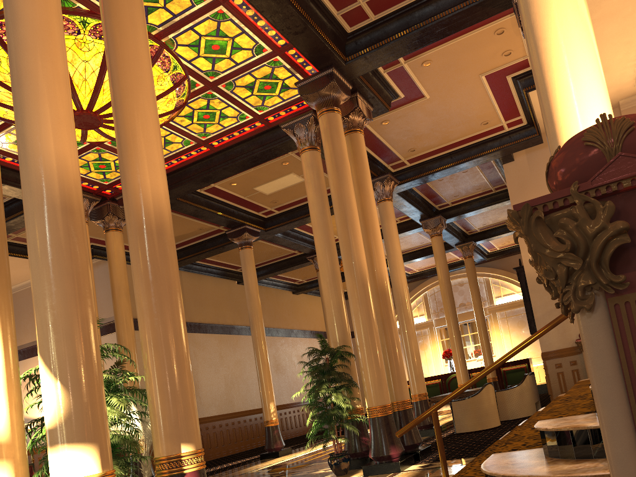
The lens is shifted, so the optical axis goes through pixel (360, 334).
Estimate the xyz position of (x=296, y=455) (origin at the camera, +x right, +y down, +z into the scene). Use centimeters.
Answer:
(-147, 285, 1274)

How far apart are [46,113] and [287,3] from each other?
410cm

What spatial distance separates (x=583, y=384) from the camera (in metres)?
6.02

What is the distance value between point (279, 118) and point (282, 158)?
1.62 meters

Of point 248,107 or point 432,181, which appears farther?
point 432,181

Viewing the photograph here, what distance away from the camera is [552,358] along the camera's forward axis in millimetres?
12228

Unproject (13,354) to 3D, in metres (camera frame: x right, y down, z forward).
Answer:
(-2.45, 0.14, 3.82)

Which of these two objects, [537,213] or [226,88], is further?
[226,88]

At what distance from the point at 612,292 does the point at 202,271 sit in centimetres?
1743

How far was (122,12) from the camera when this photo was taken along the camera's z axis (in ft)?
14.3

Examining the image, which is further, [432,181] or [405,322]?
[432,181]

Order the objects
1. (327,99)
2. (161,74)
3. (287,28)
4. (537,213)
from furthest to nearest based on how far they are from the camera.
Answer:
(327,99)
(161,74)
(287,28)
(537,213)

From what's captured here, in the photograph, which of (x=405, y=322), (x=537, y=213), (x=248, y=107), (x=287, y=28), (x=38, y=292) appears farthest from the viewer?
(x=405, y=322)

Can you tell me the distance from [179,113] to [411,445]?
6.45 m

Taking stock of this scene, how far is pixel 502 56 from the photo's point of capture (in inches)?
353

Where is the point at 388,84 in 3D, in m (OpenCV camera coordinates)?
(0.41, -4.23, 9.13)

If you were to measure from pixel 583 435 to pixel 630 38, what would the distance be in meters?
9.53

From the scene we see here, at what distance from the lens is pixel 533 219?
1.14 meters

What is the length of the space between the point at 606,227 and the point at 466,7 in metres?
7.40

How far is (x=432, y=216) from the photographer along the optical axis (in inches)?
634

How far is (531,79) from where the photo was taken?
31.5ft

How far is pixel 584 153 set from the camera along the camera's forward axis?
3.93 feet

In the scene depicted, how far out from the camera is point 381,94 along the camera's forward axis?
910 centimetres
